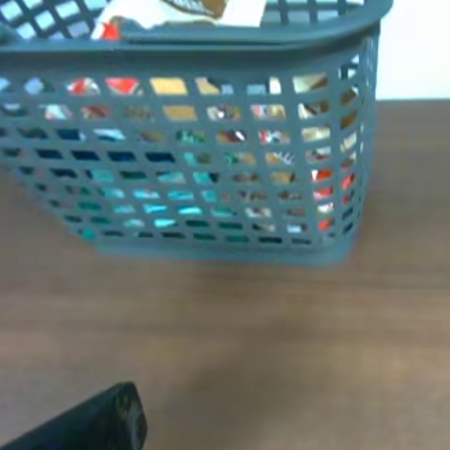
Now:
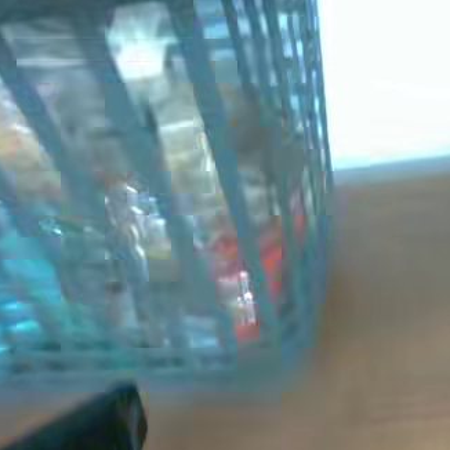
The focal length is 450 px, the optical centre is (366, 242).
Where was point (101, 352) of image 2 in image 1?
[230, 230]
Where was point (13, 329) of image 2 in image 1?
[180, 211]
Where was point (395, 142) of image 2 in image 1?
[421, 81]
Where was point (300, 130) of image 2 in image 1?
[368, 98]
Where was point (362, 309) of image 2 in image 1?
[389, 216]
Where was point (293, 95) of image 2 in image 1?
[368, 79]
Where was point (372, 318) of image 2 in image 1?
[396, 222]
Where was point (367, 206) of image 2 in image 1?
[395, 135]
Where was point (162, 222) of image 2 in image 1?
[291, 159]
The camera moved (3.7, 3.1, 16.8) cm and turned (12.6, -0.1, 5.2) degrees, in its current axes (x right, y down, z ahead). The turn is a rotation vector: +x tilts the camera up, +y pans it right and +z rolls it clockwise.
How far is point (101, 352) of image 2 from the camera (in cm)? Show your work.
In image 1: (230, 230)
Lens distortion: small
Without the rotation = (230, 230) rotated by (-12.6, 0.1, -5.2) degrees = (232, 343)
Parallax in x = 232 - 101 = 131 px
Pixels from centre = 232 - 366 = -134 px
Depth = (focal length * move right - pixels from centre * move ahead) / parallax = (450 * 3.7 - (-134) * 16.8) / 131 = (1665 - (-2251.2)) / 131 = 3916.2 / 131 = 29.9 cm
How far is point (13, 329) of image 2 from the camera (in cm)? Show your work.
In image 1: (180, 211)
Lens distortion: too large to triangulate
Depth by eye: about 27.8 cm
